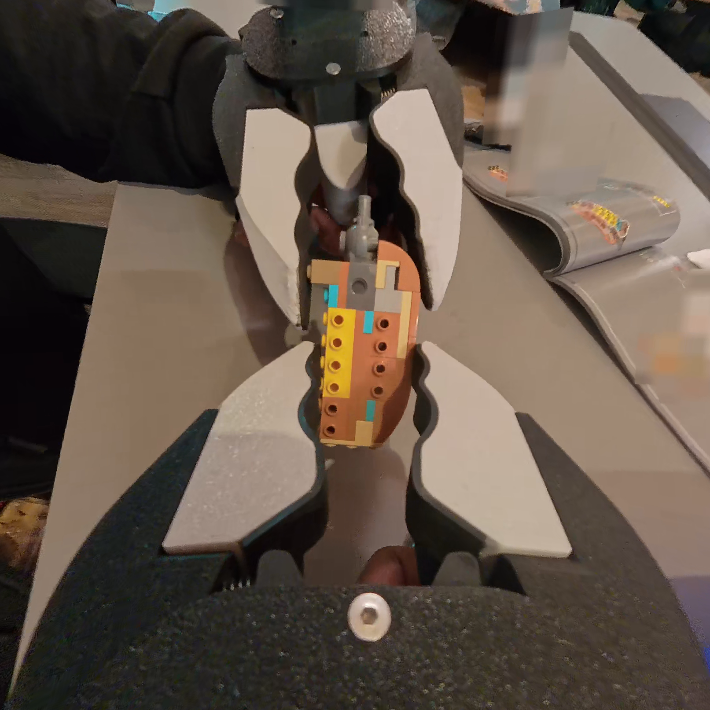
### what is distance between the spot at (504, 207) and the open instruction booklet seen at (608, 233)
8.9 centimeters

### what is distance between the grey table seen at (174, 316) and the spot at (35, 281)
9.5 centimeters

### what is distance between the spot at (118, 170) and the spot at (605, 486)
38.1 centimeters

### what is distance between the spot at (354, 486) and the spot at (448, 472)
11.6 centimeters

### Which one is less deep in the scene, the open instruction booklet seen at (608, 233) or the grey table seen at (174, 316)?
The grey table

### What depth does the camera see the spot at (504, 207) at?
31.9 centimeters

